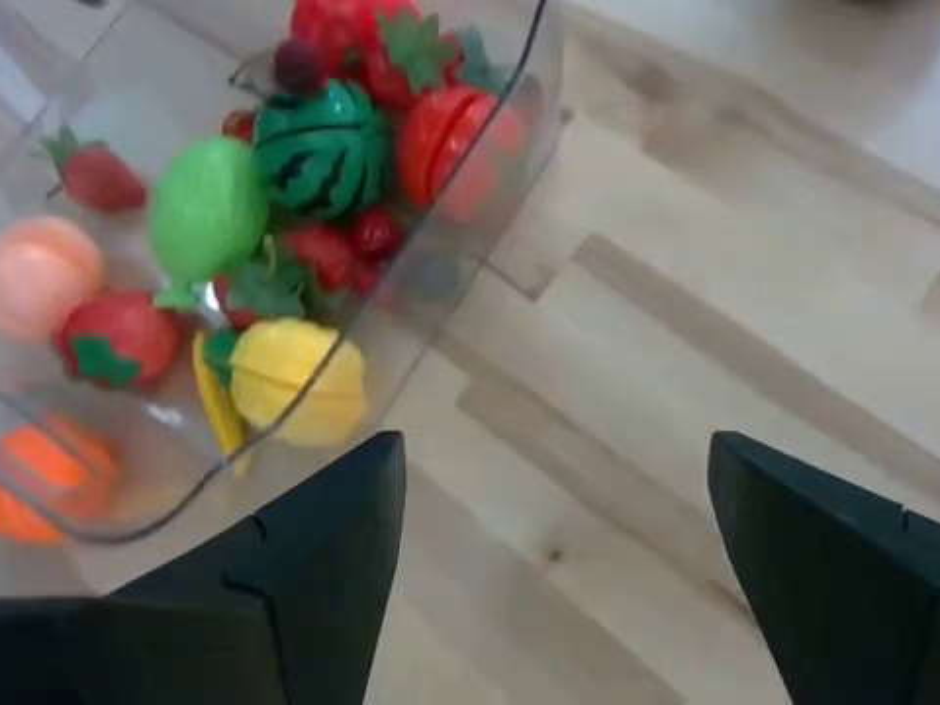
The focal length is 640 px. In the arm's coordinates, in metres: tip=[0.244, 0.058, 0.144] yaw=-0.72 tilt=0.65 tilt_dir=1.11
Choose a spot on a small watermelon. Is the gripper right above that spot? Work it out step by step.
Small watermelon: at (324, 143)
Spot straight below the gripper: (615, 498)
Gap right in the image ≈ -0.111 m
Gap up in the image ≈ 0.140 m
Image right, in the arm's axes = (cos(yaw), sin(yaw)) = (cos(-0.72), sin(-0.72)) = (0.752, -0.659)
Image up, in the arm's axes = (-sin(yaw), cos(yaw)) = (0.659, 0.752)
Move = gap right · image right + gap up · image up = -0.111 · (0.752, -0.659) + 0.140 · (0.659, 0.752) = (0.009, 0.178) m
New position = tip + move = (0.244, 0.058) + (0.009, 0.178) = (0.253, 0.236) m
Distance to move = √(0.009² + 0.178²) = 0.178 m
Lined up (within 0.02 m)? 0.178 ≥ 0.02, so no
